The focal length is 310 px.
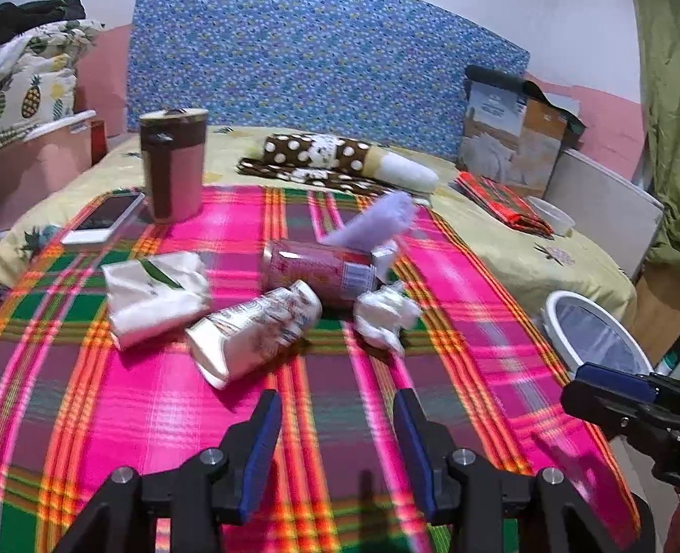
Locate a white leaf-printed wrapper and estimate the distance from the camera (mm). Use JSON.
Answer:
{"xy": [153, 292], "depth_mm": 187}

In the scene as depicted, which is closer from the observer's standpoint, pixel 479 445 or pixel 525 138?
pixel 479 445

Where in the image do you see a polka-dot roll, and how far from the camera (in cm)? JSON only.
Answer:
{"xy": [330, 160], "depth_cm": 75.3}

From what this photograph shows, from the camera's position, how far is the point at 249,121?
125.5 cm

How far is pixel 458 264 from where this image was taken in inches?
15.16

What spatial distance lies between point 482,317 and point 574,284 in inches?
25.73

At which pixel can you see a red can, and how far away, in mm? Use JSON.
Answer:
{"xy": [320, 271], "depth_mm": 233}

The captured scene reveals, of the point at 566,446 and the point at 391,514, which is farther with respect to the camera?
the point at 566,446

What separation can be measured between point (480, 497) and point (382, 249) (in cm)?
26.3

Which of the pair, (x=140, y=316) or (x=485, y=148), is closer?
(x=140, y=316)

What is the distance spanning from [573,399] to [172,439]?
215mm

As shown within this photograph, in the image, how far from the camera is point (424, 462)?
0.073m

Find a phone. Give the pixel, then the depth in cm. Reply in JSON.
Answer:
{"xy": [105, 218], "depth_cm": 30.6}

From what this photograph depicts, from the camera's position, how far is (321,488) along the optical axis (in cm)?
13.7

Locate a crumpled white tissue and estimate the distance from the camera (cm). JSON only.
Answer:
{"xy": [386, 317], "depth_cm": 21.9}

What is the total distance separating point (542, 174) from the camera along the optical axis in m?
1.169

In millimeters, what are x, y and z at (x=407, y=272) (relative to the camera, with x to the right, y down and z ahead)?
(75, -5, 339)

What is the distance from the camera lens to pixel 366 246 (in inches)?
9.92

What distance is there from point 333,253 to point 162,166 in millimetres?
202

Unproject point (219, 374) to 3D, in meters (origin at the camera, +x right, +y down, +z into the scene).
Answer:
(-0.066, 0.052, 0.154)

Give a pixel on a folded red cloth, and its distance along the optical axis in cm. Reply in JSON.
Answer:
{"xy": [502, 203], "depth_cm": 92.0}

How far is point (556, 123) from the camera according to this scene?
1006mm

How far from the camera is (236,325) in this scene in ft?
0.512
